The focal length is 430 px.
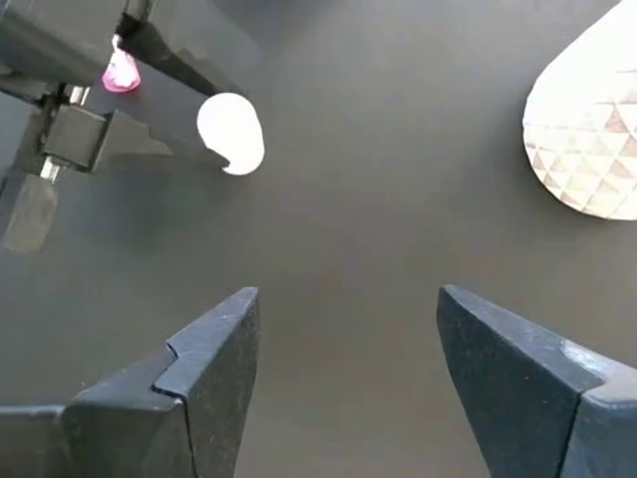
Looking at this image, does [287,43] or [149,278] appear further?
[287,43]

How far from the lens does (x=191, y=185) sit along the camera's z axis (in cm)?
28.7

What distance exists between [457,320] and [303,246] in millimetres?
193

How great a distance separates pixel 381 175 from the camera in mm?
296

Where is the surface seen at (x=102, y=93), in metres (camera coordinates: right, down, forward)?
(-0.146, -0.098, 0.292)

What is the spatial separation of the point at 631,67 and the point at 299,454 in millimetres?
280

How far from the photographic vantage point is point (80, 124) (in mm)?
187

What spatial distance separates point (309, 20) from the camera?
1.014 feet

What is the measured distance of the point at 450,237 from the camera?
29.4cm

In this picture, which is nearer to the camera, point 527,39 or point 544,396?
point 544,396

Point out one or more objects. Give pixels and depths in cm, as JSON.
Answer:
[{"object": "plant pot", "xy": [627, 120], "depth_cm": 21.6}]

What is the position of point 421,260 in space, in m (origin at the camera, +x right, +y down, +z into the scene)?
(0.069, 0.015, 0.290)

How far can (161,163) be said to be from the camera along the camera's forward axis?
0.288 meters

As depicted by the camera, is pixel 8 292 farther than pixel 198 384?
Yes

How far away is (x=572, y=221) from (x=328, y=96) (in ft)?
0.632

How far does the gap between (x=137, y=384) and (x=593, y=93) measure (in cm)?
26.5

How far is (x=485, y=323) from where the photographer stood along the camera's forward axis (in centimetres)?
8.5

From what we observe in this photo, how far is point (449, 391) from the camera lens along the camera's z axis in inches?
11.01
